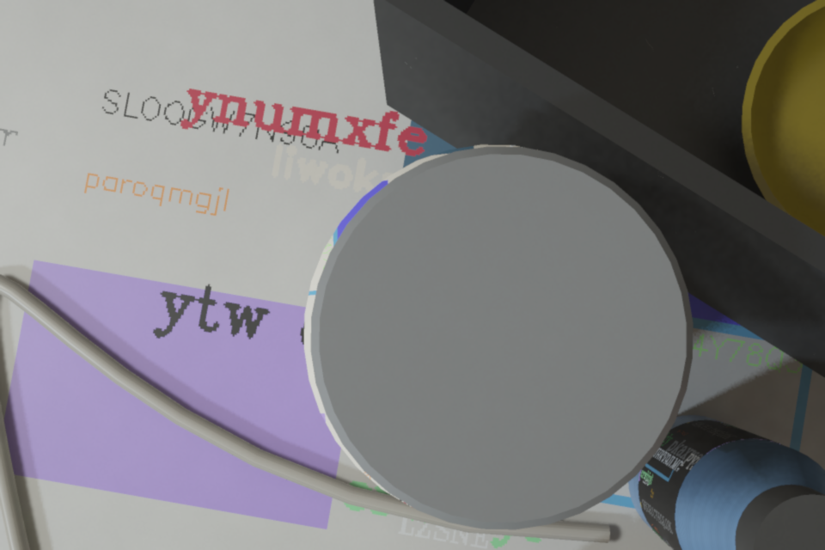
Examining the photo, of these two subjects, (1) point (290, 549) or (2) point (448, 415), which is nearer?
(2) point (448, 415)

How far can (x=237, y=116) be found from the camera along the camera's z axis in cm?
33.3

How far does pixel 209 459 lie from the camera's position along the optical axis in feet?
1.080

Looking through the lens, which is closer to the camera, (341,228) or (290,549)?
(341,228)

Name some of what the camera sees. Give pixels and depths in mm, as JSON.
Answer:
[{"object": "jar", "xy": [498, 337], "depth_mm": 190}]

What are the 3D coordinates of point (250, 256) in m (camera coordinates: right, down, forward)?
(-0.059, -0.007, 0.332)

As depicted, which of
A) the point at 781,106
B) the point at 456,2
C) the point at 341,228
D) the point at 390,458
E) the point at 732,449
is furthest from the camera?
the point at 781,106

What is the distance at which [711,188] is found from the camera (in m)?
0.212

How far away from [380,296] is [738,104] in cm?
19.9

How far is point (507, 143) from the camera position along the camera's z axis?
10.94 inches

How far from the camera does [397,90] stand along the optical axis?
0.299 metres

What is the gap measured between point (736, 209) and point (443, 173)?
2.83 inches

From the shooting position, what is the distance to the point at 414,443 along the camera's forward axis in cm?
18.9

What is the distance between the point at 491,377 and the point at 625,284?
34mm

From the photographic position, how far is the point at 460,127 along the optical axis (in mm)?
296

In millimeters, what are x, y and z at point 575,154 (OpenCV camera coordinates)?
(43, -32, 243)

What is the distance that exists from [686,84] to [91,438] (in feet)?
0.820

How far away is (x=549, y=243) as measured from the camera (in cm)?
19.1
